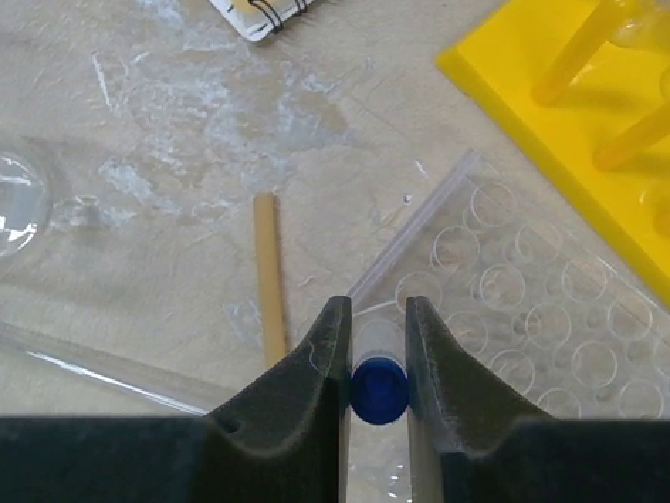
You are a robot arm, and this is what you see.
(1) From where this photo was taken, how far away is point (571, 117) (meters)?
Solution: 0.216 meters.
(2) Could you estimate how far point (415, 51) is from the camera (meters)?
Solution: 0.235 meters.
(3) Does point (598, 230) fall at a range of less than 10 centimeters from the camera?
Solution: Nope.
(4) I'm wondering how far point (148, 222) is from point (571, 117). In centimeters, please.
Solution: 15.8 centimeters.
